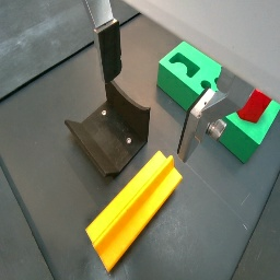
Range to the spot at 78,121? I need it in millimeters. approximately 365 millimeters
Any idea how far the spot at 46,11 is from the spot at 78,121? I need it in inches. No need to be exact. approximately 10 inches
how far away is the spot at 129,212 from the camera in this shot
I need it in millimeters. approximately 237 millimeters
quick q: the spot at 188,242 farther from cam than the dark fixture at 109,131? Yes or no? no
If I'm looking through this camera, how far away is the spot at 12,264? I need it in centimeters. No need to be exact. approximately 22 centimeters
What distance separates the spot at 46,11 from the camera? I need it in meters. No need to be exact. approximately 0.43 meters
